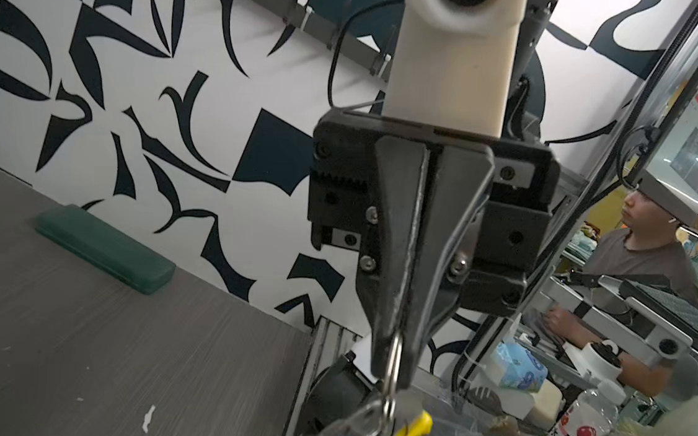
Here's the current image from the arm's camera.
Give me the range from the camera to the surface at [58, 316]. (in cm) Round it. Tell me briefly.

From the viewpoint of this photo, the surface at [58, 316] is 53 cm away.

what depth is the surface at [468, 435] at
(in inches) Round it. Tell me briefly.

From where the picture was taken, the surface at [468, 435] is about 28 in away.

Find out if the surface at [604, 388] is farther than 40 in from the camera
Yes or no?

no

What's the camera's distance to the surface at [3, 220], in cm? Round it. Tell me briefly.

The z-distance from the camera to the surface at [3, 220] is 63 cm.

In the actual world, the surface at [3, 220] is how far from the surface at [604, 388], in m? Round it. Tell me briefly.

The surface at [604, 388] lies at a distance from the surface at [3, 220] of about 0.99 m.

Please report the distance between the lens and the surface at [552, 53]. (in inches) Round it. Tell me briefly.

The camera sees the surface at [552, 53] at a depth of 26 in.

